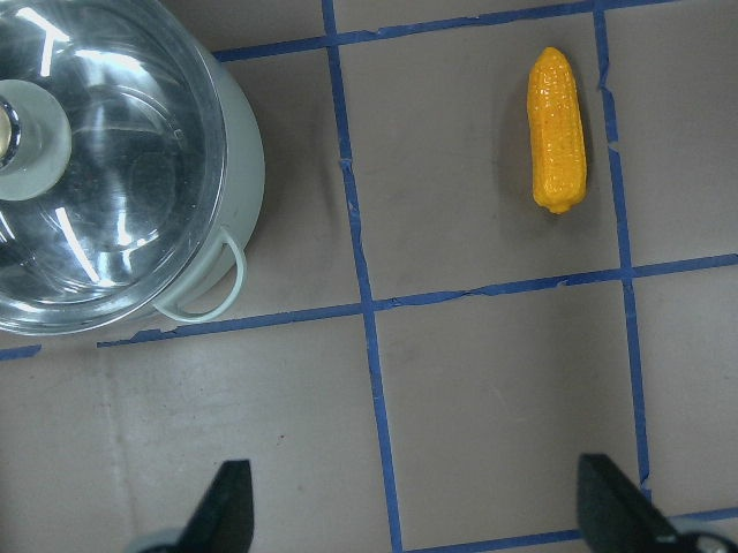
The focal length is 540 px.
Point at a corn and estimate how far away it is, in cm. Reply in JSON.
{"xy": [557, 138], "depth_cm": 44.0}
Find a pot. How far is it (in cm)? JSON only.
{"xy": [132, 154], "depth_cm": 37.6}
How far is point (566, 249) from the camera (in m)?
0.483
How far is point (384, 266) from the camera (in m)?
0.484
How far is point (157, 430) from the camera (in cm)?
49.6
